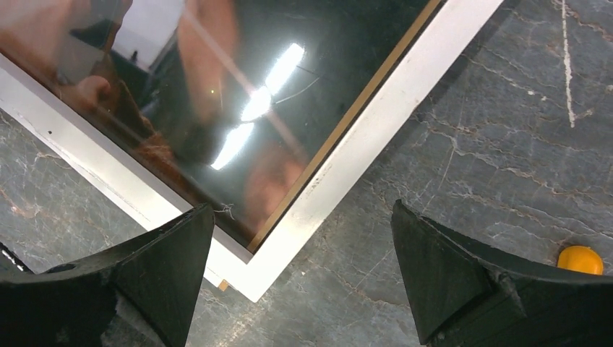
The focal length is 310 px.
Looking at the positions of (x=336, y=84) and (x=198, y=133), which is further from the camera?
(x=198, y=133)

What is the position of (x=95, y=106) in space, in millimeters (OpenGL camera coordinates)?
(-154, 50, -228)

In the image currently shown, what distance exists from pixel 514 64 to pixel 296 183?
0.454 ft

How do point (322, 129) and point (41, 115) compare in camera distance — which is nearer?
point (322, 129)

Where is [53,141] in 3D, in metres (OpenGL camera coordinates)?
(-0.184, 0.024, -0.226)

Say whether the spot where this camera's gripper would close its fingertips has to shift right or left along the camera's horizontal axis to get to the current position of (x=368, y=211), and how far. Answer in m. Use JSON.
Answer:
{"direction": "right", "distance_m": 0.042}

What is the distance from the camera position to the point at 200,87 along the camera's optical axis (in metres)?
0.204

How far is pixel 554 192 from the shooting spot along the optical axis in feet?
0.565

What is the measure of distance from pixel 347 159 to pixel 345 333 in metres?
0.133

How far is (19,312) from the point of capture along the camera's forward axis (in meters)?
0.052

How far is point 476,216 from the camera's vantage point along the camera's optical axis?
0.185 metres

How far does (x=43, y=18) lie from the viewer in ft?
0.732

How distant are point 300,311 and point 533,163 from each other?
17.8 centimetres

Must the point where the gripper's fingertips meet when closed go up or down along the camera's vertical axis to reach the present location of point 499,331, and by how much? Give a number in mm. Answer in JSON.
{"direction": "down", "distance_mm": 17}

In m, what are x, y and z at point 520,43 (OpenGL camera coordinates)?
(0.112, 0.069, -0.161)

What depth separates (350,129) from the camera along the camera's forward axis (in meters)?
0.169

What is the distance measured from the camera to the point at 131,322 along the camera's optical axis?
80 millimetres

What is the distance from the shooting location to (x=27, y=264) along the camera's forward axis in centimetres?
28.9

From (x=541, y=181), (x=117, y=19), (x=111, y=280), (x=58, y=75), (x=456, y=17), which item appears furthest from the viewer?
(x=58, y=75)

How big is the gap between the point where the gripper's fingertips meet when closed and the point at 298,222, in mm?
37

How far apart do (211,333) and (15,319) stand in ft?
0.750

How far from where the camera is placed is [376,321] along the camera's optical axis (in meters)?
0.215

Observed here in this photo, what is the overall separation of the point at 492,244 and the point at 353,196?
87mm

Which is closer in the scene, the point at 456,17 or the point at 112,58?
the point at 456,17

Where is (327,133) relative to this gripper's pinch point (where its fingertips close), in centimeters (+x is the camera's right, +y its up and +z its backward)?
(1.6, 4.2, -4.3)

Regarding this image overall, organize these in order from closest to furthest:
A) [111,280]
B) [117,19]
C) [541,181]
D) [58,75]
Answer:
[111,280] → [541,181] → [117,19] → [58,75]

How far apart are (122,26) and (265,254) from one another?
7.09 inches
